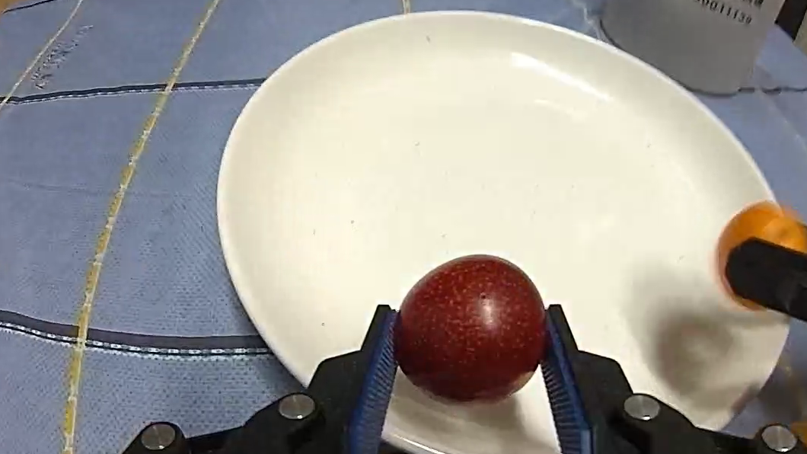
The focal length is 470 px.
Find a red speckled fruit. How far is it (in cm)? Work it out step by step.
Pixel: (472, 322)
Edges: (396, 328), (544, 328)
Size in pixels = 544 - 396 = 148 px
True size ≈ 3.6 cm
Distance from the camera = focal length · true size / size in pixels = 470 · 3.6 / 148 = 11.4 cm
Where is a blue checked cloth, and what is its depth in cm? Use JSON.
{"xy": [95, 161], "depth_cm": 19.4}
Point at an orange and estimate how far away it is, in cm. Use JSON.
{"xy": [763, 219], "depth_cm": 12.9}
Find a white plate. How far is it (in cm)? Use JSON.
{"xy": [408, 144], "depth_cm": 22.8}
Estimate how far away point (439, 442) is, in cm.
11.4
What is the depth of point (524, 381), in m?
0.110
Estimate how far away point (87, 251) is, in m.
0.162
